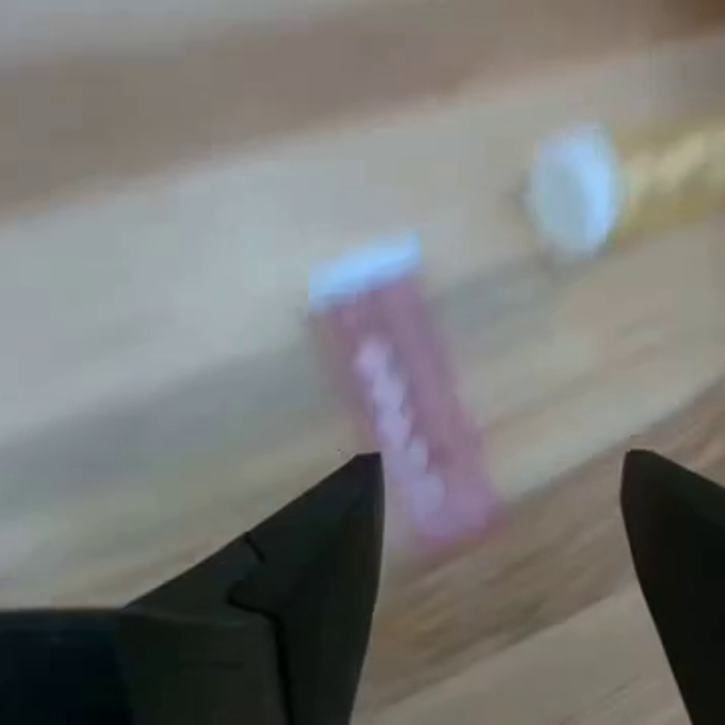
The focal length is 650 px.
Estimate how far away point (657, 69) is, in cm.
17.5
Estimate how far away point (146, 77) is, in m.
0.143
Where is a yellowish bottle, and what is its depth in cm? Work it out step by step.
Pixel: (655, 170)
Edges: (650, 129), (680, 221)
Span in pixels = sqrt((680 - 650)**2 + (221 - 129)**2) = 97 px
Real span ~ 2.6 cm
Depth = focal length * real span / span in pixels = 650 * 2.6 / 97 = 17.4 cm
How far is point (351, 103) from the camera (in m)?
0.154
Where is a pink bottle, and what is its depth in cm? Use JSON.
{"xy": [399, 383], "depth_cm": 15.4}
